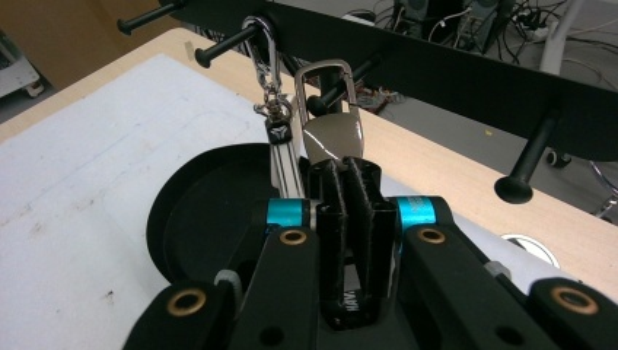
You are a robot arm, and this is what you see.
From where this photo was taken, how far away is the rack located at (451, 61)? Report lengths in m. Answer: 0.112
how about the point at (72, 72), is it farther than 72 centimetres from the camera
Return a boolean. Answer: True
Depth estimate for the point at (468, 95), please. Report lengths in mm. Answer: 118
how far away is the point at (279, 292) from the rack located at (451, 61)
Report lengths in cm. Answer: 10.0
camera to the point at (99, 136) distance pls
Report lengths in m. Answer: 0.399
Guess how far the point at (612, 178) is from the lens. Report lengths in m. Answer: 0.919
